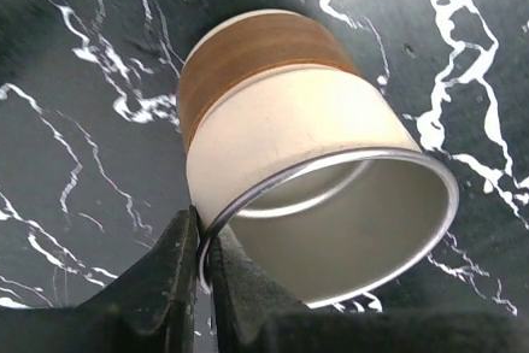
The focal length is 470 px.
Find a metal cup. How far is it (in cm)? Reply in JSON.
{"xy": [303, 160], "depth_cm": 11.5}
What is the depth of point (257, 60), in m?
0.145
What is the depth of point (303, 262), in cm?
17.1
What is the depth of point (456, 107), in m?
0.213
